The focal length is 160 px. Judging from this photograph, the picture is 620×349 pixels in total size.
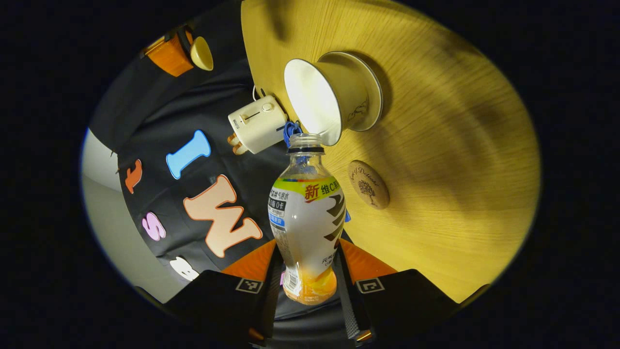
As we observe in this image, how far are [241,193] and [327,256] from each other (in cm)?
67.2

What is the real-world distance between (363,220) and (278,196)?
13.53 inches

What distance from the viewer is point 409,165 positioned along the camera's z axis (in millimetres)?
134

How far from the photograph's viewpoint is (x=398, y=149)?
136 millimetres

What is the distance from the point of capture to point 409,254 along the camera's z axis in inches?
8.84

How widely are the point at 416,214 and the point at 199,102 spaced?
110.8cm

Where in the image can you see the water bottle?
(307, 218)

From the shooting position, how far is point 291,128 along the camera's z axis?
0.390 meters

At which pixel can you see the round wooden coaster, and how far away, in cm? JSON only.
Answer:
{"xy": [369, 184], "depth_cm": 22.7}

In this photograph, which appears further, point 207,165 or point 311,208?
point 207,165

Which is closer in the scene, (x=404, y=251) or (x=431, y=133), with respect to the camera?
(x=431, y=133)

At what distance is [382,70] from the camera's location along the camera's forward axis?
87 millimetres

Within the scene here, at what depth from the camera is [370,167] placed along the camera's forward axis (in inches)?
8.01

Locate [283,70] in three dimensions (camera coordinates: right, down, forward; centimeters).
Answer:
(-5.5, -25.3, 25.0)

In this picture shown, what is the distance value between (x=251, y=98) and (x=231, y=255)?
0.946 m

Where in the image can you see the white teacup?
[319,97]

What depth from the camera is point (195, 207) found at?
63.5cm

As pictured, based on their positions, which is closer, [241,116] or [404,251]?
[404,251]

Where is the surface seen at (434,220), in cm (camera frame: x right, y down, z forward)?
(14.7, 5.9, 13.1)

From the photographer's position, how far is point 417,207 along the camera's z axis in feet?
0.504
